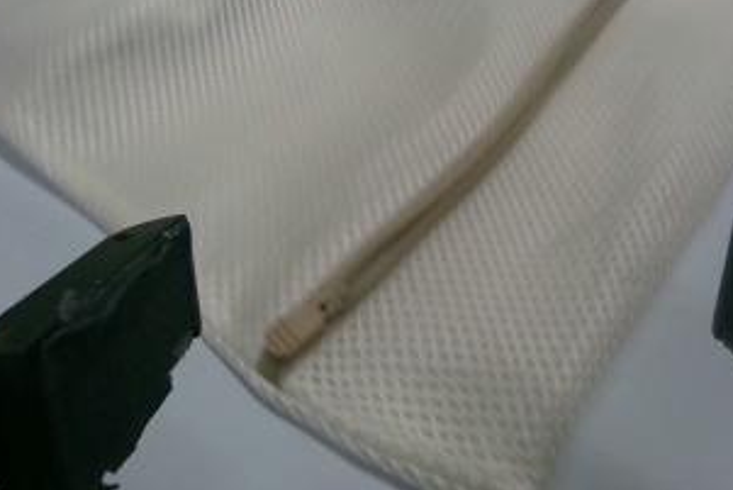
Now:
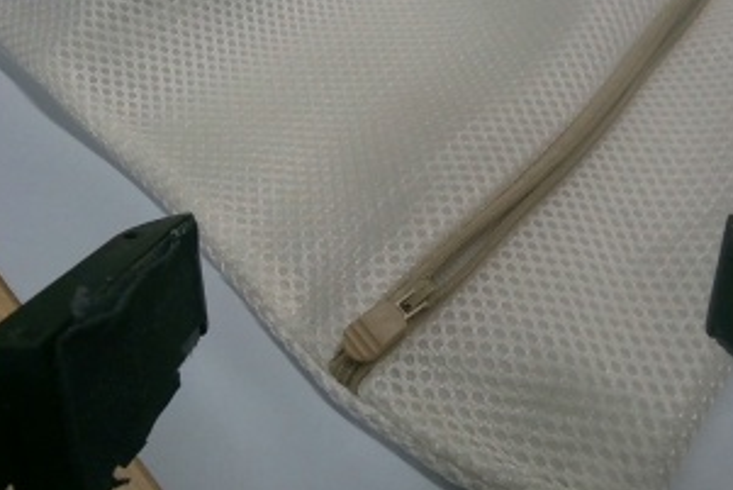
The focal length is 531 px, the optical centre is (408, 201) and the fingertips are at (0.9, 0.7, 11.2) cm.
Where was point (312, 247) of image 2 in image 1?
[244, 262]
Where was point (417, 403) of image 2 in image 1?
[334, 391]
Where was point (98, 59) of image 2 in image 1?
[54, 106]
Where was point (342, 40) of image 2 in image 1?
[278, 79]
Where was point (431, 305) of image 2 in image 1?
[348, 306]
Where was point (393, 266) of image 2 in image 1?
[313, 273]
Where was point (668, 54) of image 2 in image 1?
[567, 74]
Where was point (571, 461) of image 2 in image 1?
[471, 433]
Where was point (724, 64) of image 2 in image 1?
[615, 79]
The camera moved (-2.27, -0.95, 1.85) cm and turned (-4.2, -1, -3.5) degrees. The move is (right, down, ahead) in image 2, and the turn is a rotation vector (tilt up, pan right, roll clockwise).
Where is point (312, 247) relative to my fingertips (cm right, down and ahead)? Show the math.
Same point in image 1: (244, 262)
Lens distortion: small
Without the rotation = (244, 262) rotated by (4.2, 1, 3.5) degrees = (253, 213)
Shift in x = 253 - 312 = -59 px
Pixels from centre = 253 - 408 = -155 px
Depth = (focal length * move right - pixels from centre * move ahead) / shift = (531 * (-2.27) - (-155) * 1.85) / (-59) = (-1205.37 - (-286.75)) / (-59) = -918.62 / (-59) = 15.6 cm
Right of the camera = (x - centre x) * depth / focal length = (312 - 408) * 15.6 / 531 = -2.8 cm
Down from the camera = (y - centre y) * depth / focal length = (247 - 201) * 15.6 / 531 = 1.4 cm
Offset = (right, down, depth) - fingertips = (-2.8, 1.4, 15.6) - (0.9, 0.7, 11.2) = (-3.7, 0.7, 4.4) cm
Between the fingers? no
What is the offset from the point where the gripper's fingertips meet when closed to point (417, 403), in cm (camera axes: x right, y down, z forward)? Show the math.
Same point in image 1: (334, 391)
Lens distortion: small
Without the rotation = (334, 391) rotated by (4.2, 1, 3.5) degrees = (335, 343)
Shift in x = 335 - 417 = -82 px
Pixels from centre = 335 - 408 = -73 px
Depth = (focal length * move right - pixels from centre * move ahead) / shift = (531 * (-2.27) - (-73) * 1.85) / (-82) = (-1205.37 - (-135.05)) / (-82) = -1070.32 / (-82) = 13.1 cm
Right of the camera = (x - centre x) * depth / focal length = (417 - 408) * 13.1 / 531 = 0.2 cm
Down from the camera = (y - centre y) * depth / focal length = (403 - 201) * 13.1 / 531 = 5.0 cm
Offset = (right, down, depth) - fingertips = (0.2, 5.0, 13.1) - (0.9, 0.7, 11.2) = (-0.7, 4.3, 1.9) cm
Between the fingers? no
